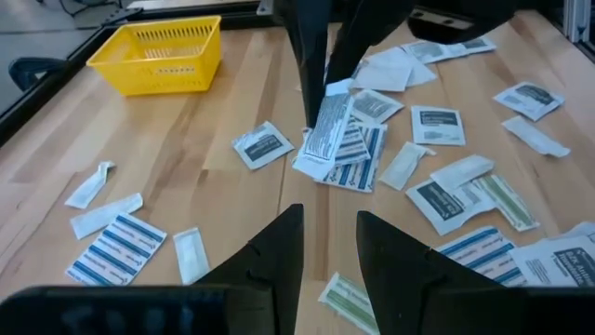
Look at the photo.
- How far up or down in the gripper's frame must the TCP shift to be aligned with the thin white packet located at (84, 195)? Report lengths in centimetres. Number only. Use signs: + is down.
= 7.1
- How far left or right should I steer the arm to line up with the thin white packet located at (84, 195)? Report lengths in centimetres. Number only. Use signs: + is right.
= -22.7
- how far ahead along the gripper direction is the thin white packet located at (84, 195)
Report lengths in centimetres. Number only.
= 17.4
